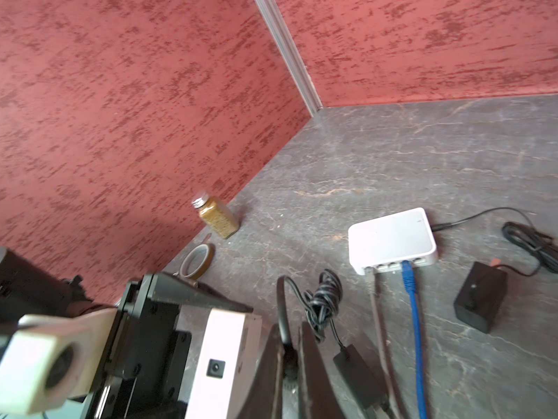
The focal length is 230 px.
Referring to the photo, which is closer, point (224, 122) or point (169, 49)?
point (169, 49)

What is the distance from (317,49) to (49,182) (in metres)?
0.727

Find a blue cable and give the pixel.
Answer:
(413, 308)

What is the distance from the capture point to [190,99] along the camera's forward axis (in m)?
0.632

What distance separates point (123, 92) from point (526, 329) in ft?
2.533

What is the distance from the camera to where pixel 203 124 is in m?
0.665

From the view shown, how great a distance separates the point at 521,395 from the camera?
0.604 feet

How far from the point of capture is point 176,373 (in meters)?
0.215

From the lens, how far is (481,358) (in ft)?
0.685

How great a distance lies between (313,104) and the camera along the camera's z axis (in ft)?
2.633

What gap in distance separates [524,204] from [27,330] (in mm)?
437

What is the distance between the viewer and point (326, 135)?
2.080 feet

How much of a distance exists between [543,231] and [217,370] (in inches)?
13.23

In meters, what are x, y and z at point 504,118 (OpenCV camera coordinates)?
(0.352, -0.133, 0.352)

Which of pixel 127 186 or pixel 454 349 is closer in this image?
pixel 454 349

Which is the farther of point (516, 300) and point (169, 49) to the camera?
point (169, 49)

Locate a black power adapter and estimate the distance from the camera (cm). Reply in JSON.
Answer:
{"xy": [481, 301], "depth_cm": 20.5}

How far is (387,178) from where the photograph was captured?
408mm

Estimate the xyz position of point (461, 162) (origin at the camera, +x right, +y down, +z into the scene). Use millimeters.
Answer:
(278, -67, 346)
